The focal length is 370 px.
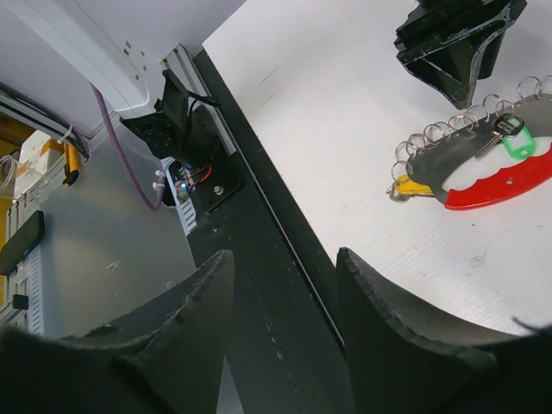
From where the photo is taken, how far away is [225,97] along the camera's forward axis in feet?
2.00

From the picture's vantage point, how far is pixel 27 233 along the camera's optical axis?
2.552ft

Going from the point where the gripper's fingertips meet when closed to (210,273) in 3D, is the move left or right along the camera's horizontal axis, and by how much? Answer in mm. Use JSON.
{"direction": "left", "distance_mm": 23}

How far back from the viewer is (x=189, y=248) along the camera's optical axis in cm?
52.6

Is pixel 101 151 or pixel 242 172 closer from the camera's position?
pixel 242 172

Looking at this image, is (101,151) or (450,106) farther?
(101,151)

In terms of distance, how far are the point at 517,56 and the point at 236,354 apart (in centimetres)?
43.9

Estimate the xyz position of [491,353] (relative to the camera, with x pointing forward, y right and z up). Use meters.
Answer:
(0.041, 0.024, -0.017)

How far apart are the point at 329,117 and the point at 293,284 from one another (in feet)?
0.71

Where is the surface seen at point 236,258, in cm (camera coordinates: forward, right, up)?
(47.2, -4.9, -6.5)

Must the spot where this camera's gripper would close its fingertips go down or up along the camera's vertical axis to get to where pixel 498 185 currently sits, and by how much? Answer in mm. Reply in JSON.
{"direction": "up", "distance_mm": 39}

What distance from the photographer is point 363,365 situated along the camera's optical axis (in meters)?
0.10

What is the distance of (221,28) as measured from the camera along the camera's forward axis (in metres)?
0.69

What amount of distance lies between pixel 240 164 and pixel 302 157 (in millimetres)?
102

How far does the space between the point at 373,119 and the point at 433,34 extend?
6.15 inches

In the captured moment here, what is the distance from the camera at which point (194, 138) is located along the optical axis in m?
0.52

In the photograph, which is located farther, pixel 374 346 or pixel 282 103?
pixel 282 103

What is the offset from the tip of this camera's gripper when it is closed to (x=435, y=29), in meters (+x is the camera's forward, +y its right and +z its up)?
(0.136, 0.121, 0.157)

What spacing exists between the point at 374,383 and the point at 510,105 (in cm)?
37.1

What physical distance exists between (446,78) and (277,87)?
28.0cm

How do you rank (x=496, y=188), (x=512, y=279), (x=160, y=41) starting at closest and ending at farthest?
(x=512, y=279), (x=496, y=188), (x=160, y=41)

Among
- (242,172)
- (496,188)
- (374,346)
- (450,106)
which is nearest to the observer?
(374,346)

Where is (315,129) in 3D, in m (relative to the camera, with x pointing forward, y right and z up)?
(0.482, 0.051, 0.100)

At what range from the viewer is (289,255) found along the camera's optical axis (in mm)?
435

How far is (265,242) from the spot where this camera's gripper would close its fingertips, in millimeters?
312

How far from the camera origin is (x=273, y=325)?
0.41 metres

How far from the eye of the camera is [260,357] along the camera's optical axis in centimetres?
40.8
